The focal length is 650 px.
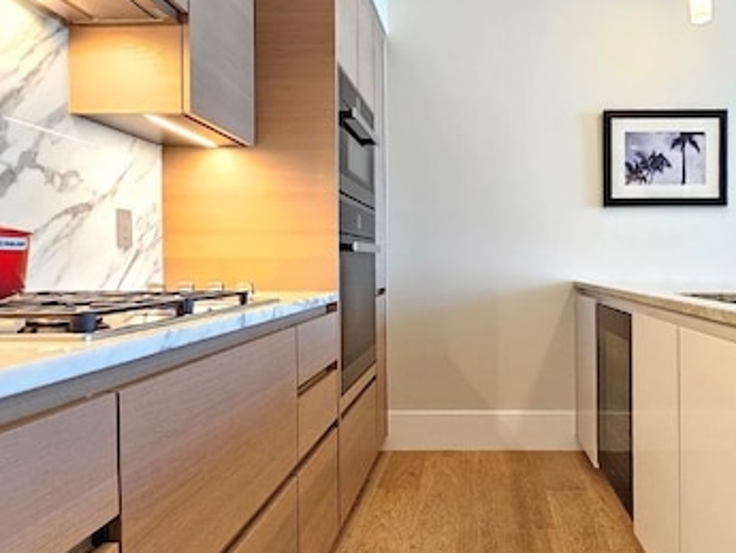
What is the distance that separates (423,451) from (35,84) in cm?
239

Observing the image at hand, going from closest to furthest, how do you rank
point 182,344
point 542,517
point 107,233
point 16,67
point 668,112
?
point 182,344
point 16,67
point 107,233
point 542,517
point 668,112

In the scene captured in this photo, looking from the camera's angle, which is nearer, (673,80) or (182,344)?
(182,344)

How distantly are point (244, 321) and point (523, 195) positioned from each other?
7.66 feet

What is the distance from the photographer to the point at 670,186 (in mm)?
3125

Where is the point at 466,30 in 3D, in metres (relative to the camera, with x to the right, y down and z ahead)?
(0.51, -1.25, 3.28)

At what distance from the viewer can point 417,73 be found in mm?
3303

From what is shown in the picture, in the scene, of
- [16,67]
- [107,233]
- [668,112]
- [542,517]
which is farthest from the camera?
[668,112]

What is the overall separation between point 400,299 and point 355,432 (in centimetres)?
108

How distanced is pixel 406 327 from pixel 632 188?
52.7 inches

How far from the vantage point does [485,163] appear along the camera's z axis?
3.27m

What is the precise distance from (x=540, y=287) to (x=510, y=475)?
3.09 feet

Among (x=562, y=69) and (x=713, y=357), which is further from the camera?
(x=562, y=69)

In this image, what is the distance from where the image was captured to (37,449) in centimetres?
68

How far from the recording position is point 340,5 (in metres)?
2.15

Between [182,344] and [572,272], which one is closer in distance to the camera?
[182,344]

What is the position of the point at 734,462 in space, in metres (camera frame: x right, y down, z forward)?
(0.68, 0.34, 1.15)

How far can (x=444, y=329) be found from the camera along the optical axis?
3312 millimetres

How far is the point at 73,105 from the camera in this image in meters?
1.71

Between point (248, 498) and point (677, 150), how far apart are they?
9.12 ft

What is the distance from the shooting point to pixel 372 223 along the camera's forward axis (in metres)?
2.83

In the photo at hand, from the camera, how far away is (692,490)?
139 centimetres

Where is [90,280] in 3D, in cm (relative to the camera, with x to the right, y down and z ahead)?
(-71, 1, 181)
